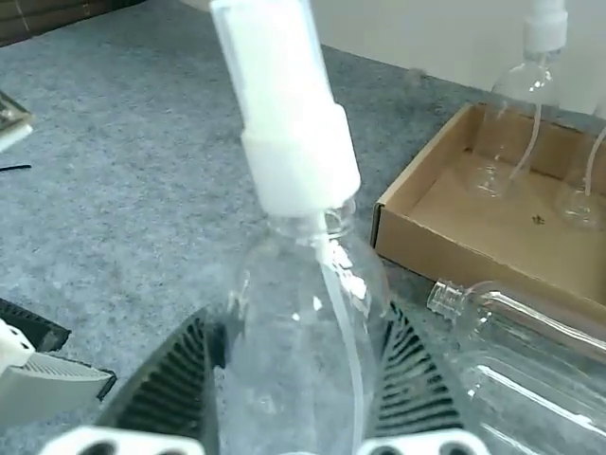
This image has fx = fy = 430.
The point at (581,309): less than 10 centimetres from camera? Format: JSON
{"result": false}

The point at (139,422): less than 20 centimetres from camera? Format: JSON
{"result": true}

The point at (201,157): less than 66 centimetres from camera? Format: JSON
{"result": true}

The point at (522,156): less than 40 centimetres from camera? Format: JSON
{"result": true}

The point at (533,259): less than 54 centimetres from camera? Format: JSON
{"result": true}

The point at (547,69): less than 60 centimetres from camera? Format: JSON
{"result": true}

